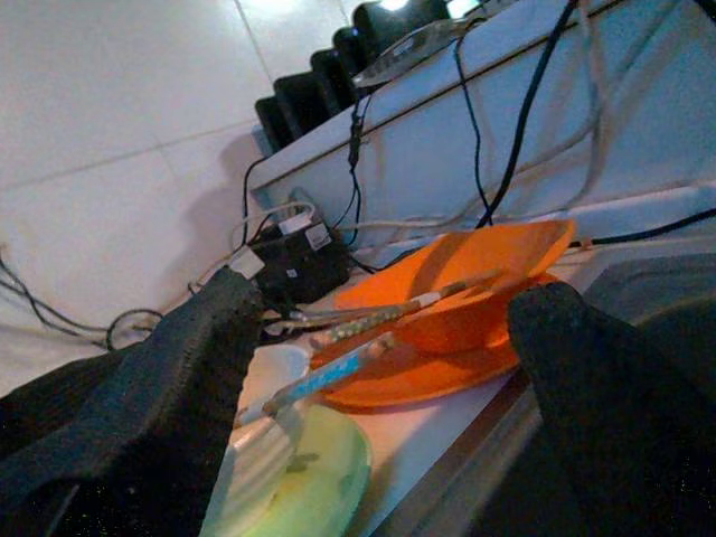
The orange bowl located at (481, 281) and the spot at (437, 442): which one is nearer to the camera?
the spot at (437, 442)
Which one's further back, the spot at (148, 189) or the spot at (473, 102)?
The spot at (148, 189), it's more distant.
What's the as-the-crow-flies distance from the spot at (437, 112) to the spot at (207, 384)? Roughly is fine.
47 cm
Is the separation between the spot at (207, 384) and the camera under 5 cm? True or false?
false
Guess how far the spot at (639, 194) is from the lens. Roughly is fine.
40 cm from the camera.
How much further from the camera does the spot at (437, 112) appear to be than the spot at (363, 398)? Roughly is fine.
I'd say 17 cm.
